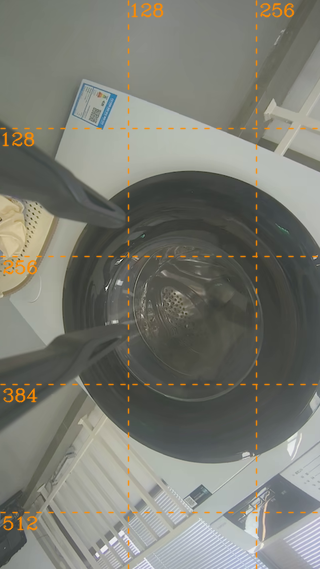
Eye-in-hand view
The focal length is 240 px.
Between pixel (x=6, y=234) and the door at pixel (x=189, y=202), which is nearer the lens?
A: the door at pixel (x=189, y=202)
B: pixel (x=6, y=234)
A
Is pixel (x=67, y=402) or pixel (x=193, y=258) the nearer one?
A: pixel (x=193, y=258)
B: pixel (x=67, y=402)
A
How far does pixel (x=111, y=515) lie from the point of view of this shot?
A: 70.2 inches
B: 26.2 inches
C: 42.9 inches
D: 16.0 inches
A
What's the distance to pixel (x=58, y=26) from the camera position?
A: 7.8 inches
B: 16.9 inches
B
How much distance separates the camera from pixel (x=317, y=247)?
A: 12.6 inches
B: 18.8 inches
A
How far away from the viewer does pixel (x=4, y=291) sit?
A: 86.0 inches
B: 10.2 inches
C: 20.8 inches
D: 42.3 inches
C
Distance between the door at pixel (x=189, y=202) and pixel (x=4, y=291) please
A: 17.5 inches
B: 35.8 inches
A
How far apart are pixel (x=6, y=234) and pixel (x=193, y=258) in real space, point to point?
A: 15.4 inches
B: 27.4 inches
A
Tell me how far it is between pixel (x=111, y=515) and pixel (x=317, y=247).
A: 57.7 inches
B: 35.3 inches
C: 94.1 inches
C
